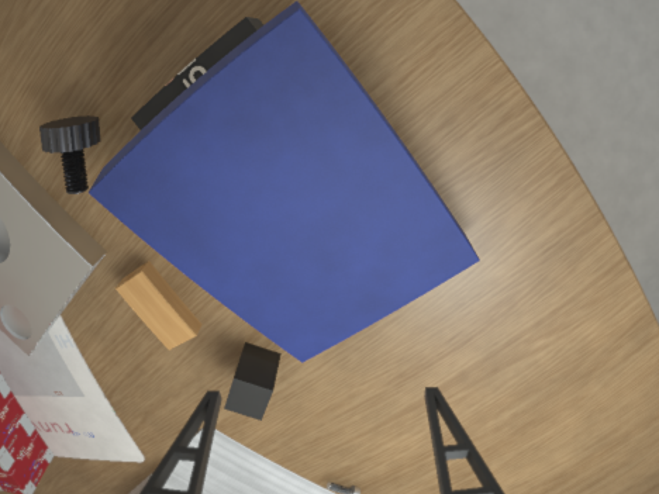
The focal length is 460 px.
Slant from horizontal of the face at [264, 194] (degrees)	15 deg
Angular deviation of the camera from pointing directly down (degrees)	26 deg
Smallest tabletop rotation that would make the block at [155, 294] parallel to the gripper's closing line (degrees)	60 deg
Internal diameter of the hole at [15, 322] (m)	0.03 metres
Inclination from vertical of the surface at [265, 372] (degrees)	0 deg
